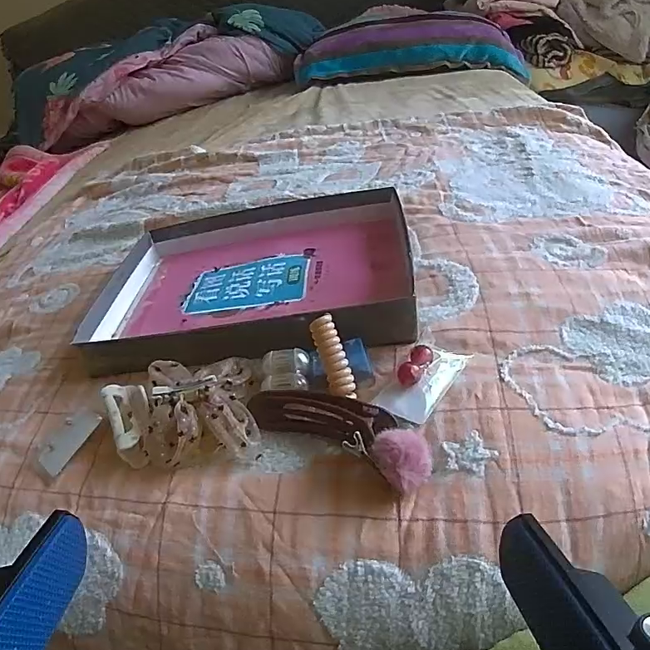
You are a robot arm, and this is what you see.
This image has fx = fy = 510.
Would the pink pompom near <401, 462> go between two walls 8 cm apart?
Yes.
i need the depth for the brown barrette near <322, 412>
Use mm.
About 347 mm.
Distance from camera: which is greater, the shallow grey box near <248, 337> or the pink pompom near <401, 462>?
The shallow grey box.
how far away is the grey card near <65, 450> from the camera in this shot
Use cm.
About 38 cm.
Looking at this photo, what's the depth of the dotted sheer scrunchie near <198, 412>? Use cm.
About 35 cm.
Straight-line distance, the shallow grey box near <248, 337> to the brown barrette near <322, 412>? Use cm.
About 10 cm.
